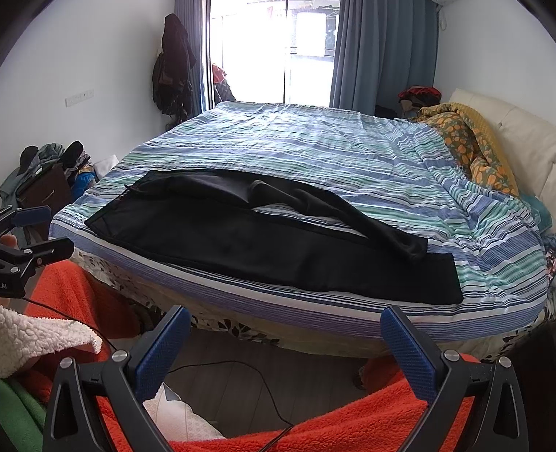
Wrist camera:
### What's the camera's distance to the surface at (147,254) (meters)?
0.42 metres

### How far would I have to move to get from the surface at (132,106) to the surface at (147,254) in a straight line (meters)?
2.48 metres

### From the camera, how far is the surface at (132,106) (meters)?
1.91 metres

